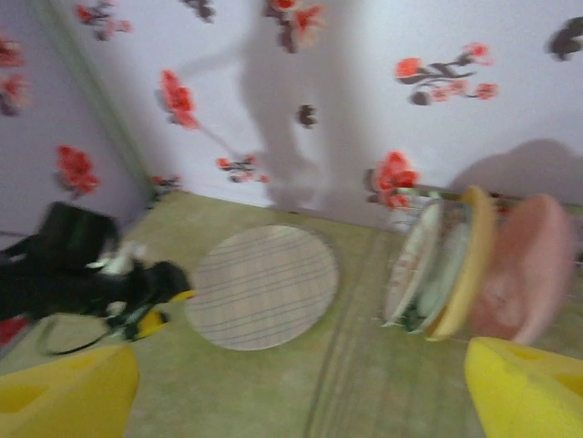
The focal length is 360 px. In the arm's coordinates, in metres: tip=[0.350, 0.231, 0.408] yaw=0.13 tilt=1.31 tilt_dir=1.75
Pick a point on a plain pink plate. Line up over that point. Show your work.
Plain pink plate: pixel (534, 264)
Where the gripper would land: below the picture
Offset right in the picture ~ 0.217 m
Offset up in the picture ~ 0.213 m
Picture right, in the arm's axes = (cos(yaw), sin(yaw)) = (cos(0.13), sin(0.13)) = (0.992, 0.130)
Picture up, in the arm's axes = (-sin(yaw), cos(yaw)) = (-0.130, 0.992)
Move = offset right * picture right + offset up * picture up = 0.217 * (0.992, 0.130) + 0.213 * (-0.130, 0.992) = (0.188, 0.240) m
Goal = tip + move = (0.350, 0.231) + (0.188, 0.240) = (0.538, 0.471) m
Length of the move = sqrt(0.188**2 + 0.240**2) = 0.305 m
Lined up before the move (within 0.02 m)? 0.305 >= 0.02, so no
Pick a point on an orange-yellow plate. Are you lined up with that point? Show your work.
Orange-yellow plate: pixel (470, 261)
Where the gripper would land: below the picture
Offset right in the picture ~ 0.138 m
Offset up in the picture ~ 0.194 m
Picture right, in the arm's axes = (cos(yaw), sin(yaw)) = (cos(0.13), sin(0.13)) = (0.992, 0.130)
Picture up, in the arm's axes = (-sin(yaw), cos(yaw)) = (-0.130, 0.992)
Move = offset right * picture right + offset up * picture up = 0.138 * (0.992, 0.130) + 0.194 * (-0.130, 0.992) = (0.112, 0.210) m
Goal = tip + move = (0.350, 0.231) + (0.112, 0.210) = (0.462, 0.441) m
Length of the move = sqrt(0.112**2 + 0.210**2) = 0.238 m
Lined up (within 0.02 m)? 0.238 >= 0.02, so no
